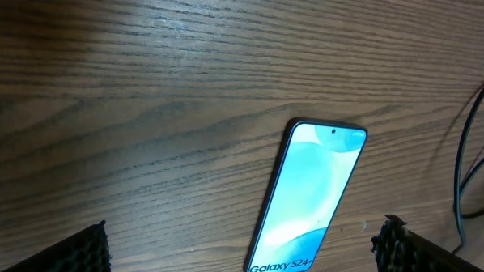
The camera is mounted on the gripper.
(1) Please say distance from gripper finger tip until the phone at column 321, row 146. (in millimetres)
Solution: 132 mm
